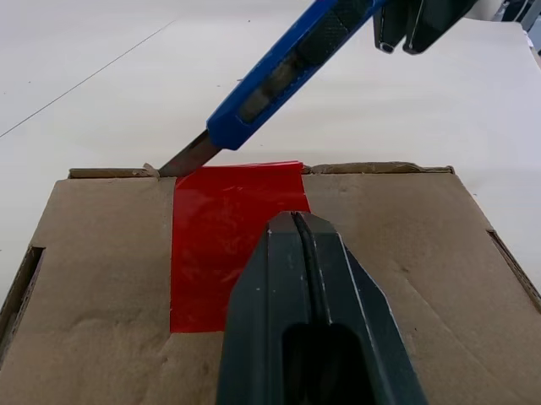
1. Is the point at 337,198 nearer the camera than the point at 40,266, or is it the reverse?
point at 40,266
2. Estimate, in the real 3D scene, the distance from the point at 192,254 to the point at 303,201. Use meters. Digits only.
0.040
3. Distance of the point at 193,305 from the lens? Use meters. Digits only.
0.088
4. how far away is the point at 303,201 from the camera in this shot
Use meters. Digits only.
0.113
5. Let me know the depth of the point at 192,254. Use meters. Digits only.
0.099
